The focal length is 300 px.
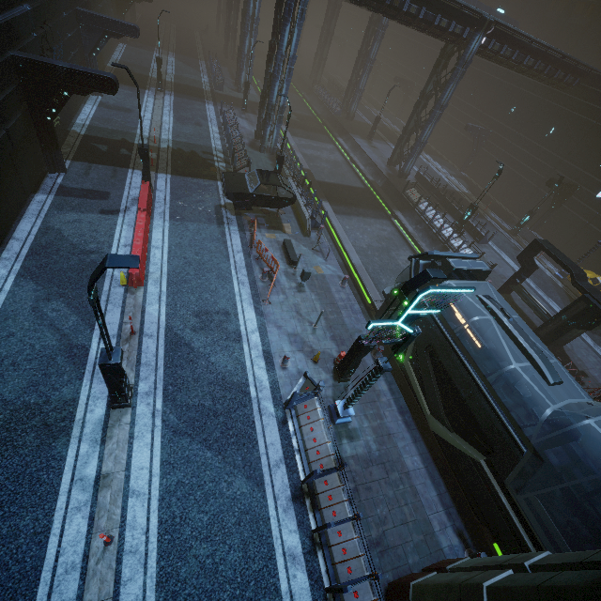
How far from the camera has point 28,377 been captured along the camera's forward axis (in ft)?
29.1

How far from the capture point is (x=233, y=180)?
16.4 m

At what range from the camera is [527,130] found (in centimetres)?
3091

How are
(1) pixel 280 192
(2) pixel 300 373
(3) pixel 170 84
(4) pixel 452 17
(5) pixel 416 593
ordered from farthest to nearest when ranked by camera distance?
1. (3) pixel 170 84
2. (4) pixel 452 17
3. (1) pixel 280 192
4. (2) pixel 300 373
5. (5) pixel 416 593

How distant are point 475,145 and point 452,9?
59.6 feet

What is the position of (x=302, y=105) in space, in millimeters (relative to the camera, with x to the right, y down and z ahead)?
(325, -27011, 41656)

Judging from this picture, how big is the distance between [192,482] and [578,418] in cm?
1152

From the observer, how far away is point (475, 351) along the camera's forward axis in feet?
36.3

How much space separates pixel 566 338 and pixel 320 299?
14175mm

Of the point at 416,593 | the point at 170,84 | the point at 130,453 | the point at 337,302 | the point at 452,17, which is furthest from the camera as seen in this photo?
the point at 170,84

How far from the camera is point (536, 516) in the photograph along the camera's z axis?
28.8ft

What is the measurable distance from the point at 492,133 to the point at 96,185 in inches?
1554

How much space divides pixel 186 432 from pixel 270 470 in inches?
110

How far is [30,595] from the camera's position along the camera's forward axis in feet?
20.4

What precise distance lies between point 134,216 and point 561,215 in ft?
116

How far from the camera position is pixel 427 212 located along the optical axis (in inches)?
968

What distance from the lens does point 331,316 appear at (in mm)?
14086

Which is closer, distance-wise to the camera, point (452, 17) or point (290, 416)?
point (290, 416)

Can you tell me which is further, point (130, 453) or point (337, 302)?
point (337, 302)

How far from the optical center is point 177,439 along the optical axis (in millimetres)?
8875

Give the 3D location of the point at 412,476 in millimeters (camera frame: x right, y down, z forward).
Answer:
(3769, 5914, 10094)

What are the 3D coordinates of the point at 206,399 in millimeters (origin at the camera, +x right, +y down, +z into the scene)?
(-3109, 3263, 9898)

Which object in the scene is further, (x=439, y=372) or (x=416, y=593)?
(x=439, y=372)
